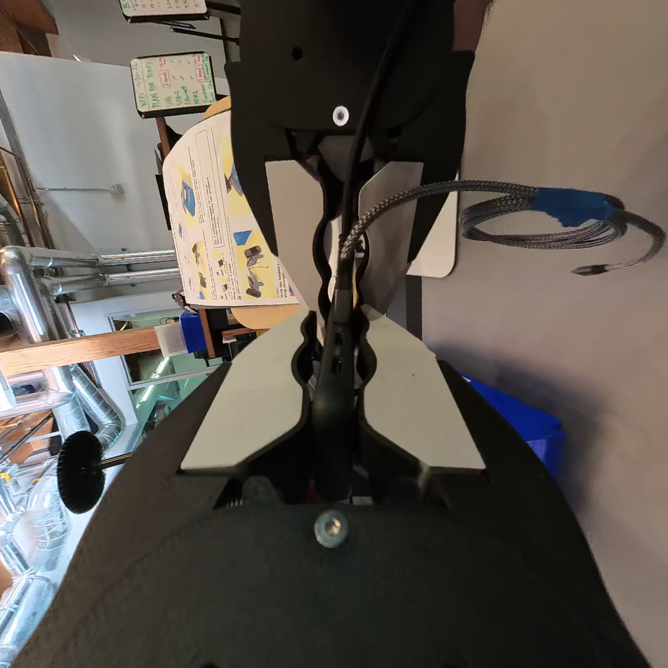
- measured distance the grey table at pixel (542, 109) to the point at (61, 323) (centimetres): 346.8
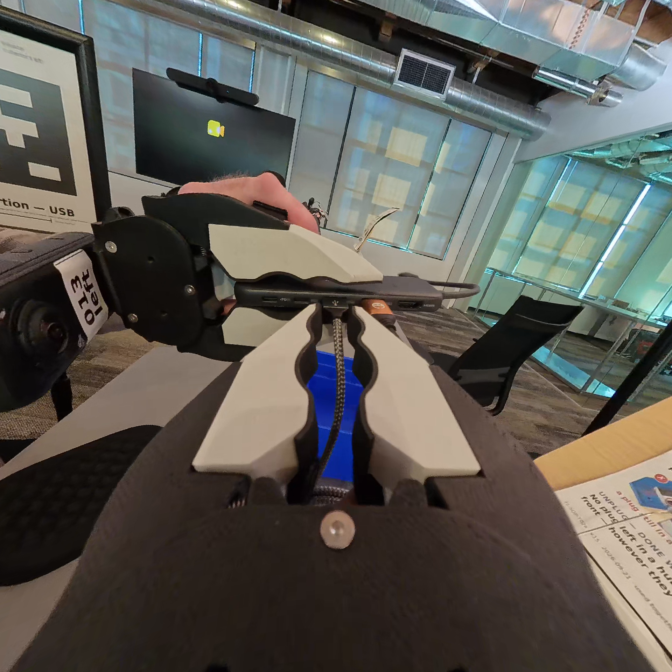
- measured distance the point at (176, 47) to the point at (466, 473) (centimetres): 569.1
